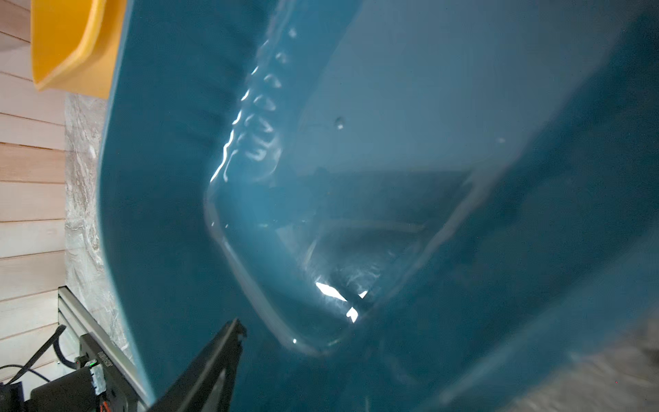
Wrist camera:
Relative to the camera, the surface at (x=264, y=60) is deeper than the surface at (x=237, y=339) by 49 millimetres.
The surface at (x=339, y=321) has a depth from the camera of 114 millimetres.
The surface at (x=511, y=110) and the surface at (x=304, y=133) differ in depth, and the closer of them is the surface at (x=511, y=110).
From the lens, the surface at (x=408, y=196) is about 96 millimetres away.
